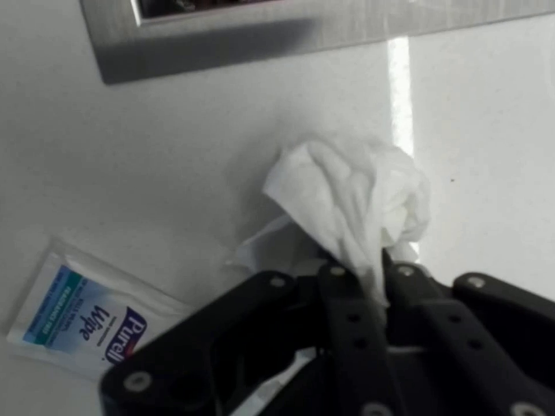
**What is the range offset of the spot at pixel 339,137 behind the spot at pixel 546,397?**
3.4 inches

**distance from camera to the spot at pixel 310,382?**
3.4 inches

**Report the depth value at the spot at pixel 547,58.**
6.2 inches

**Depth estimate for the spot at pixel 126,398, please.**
3.1 inches

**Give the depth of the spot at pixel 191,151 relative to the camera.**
6.2 inches

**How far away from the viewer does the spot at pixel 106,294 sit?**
6.7 inches

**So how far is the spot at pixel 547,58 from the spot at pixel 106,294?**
7.6 inches

